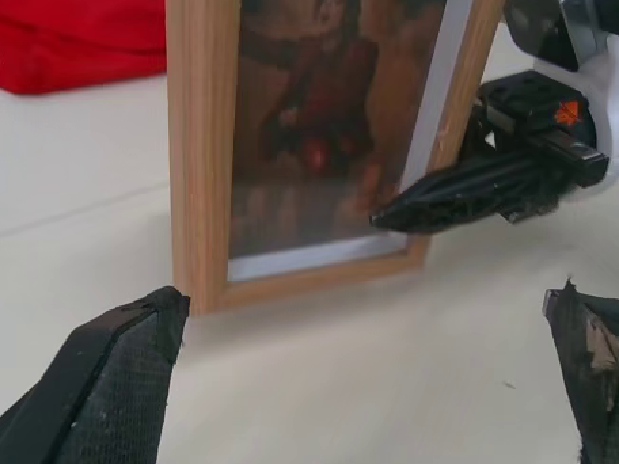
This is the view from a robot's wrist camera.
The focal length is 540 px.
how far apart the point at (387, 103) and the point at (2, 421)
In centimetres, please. 17.7 centimetres
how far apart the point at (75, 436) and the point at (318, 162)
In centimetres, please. 16.2 centimetres
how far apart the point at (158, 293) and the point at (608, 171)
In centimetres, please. 20.5 centimetres
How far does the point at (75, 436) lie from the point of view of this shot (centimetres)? 6.0 centimetres
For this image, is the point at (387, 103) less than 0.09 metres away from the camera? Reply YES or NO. NO
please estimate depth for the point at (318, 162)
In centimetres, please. 21.1 centimetres
